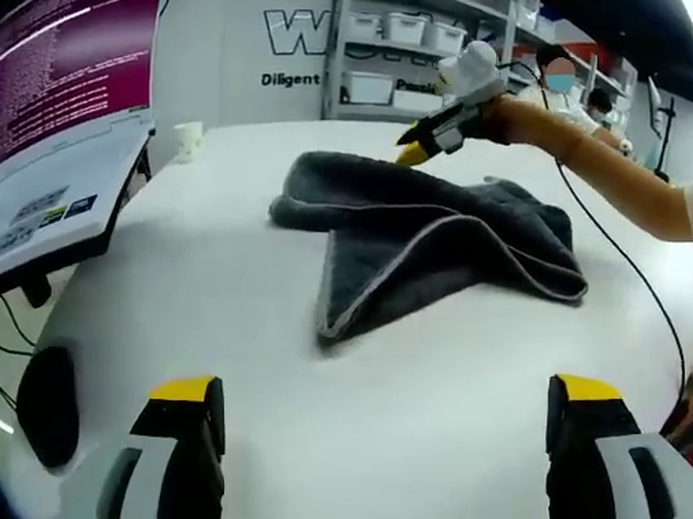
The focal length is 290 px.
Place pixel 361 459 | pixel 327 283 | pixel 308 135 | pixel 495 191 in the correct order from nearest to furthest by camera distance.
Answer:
1. pixel 361 459
2. pixel 327 283
3. pixel 495 191
4. pixel 308 135

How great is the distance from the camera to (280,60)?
6.974 ft

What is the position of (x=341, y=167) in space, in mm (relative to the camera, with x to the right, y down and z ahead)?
(-8, -114, 346)

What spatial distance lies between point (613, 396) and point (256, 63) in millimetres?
2855

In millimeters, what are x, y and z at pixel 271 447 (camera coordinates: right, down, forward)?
(-46, 105, 135)

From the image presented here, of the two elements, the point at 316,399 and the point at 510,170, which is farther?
the point at 510,170

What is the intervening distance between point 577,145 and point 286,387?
0.399 metres

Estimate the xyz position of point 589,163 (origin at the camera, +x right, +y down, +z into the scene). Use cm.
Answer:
(29.4, -11.9, 24.7)

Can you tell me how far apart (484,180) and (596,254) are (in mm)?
249

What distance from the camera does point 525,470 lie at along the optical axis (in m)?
0.112

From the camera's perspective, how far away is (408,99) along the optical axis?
217.4 cm

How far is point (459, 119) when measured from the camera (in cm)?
33.2

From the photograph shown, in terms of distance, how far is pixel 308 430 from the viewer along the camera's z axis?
0.146 metres

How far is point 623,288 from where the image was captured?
9.73 inches

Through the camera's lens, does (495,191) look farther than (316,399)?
Yes

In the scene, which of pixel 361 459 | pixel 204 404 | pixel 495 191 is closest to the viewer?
pixel 204 404

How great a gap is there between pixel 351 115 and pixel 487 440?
8.587 feet

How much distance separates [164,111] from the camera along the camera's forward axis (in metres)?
1.911

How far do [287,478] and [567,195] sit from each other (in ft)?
2.445

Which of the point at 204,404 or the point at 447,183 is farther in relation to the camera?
the point at 447,183

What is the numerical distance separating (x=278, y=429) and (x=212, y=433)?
78 mm

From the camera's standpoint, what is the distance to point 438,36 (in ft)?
5.665

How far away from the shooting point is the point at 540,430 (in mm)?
132
